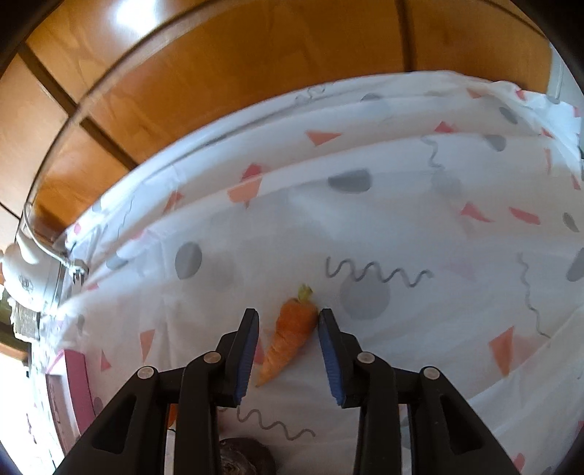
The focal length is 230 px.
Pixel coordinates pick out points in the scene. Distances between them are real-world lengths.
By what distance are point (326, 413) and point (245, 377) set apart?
6.2 cm

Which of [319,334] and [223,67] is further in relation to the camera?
[223,67]

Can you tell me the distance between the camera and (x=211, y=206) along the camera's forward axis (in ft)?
0.50

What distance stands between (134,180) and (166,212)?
3.82 inches

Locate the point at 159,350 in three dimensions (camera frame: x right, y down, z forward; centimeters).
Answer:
(-10.4, 7.8, 14.9)

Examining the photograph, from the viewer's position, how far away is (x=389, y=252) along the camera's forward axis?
5.02 inches

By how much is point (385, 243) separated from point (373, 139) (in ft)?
0.33

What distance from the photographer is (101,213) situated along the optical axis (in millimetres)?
259

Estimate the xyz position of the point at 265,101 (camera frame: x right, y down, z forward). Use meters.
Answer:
(-0.022, -0.163, 0.198)

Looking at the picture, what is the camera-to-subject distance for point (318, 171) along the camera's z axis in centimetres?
13.9

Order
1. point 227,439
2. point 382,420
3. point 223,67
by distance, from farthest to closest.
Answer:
1. point 223,67
2. point 227,439
3. point 382,420

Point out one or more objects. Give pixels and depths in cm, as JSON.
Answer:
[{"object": "patterned white tablecloth", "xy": [438, 227], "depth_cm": 11.6}, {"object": "green stub", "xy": [305, 293], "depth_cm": 13.5}]

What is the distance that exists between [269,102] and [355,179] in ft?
0.46

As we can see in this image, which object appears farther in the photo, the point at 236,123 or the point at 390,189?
the point at 236,123

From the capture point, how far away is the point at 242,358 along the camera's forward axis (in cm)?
8.0

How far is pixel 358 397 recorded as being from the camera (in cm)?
6.3

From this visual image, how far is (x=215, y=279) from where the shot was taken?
15.7 centimetres

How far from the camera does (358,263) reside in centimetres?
13.3
